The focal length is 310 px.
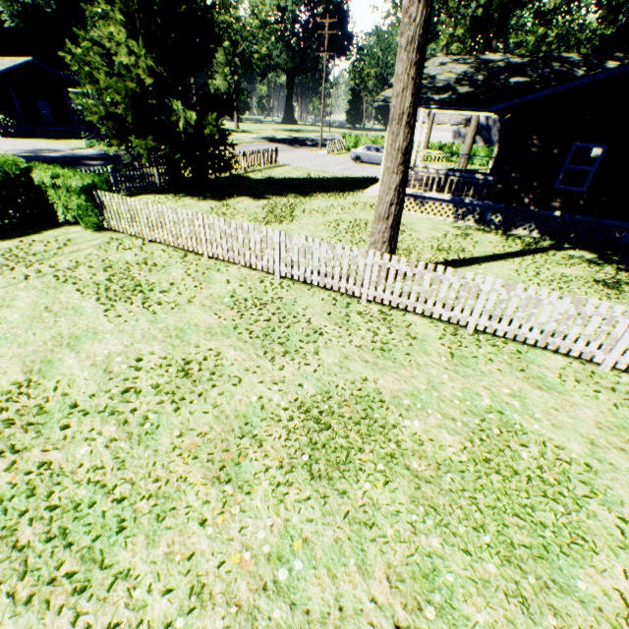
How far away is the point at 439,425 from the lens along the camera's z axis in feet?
16.1

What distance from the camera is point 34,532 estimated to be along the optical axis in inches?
134

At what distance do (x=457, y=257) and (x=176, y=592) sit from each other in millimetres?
11043

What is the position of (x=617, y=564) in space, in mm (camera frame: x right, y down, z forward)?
(3333, 2749, 3457)

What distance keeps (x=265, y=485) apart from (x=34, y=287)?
25.5 feet

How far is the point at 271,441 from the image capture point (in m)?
4.49

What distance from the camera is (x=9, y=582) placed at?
3.04 meters

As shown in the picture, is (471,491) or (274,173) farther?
(274,173)

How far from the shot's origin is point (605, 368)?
617cm

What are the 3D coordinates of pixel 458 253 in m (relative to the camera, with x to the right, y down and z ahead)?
(5.12, -2.18, 11.18)

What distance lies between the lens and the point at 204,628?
2.85m

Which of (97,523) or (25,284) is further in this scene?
(25,284)

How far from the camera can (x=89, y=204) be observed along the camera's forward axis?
34.1ft

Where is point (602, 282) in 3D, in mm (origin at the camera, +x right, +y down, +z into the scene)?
(8935, -989, 9742)

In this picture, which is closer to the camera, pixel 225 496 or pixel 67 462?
pixel 225 496

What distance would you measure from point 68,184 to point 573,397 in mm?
14358

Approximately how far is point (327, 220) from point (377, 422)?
10.6m

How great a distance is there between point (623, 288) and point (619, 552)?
29.8ft

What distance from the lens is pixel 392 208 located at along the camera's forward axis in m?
7.88

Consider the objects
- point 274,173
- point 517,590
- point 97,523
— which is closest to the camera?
point 517,590

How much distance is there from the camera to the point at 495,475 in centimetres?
425

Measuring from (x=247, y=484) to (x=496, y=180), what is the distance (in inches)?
582

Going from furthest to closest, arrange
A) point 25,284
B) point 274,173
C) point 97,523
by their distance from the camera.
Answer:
point 274,173, point 25,284, point 97,523
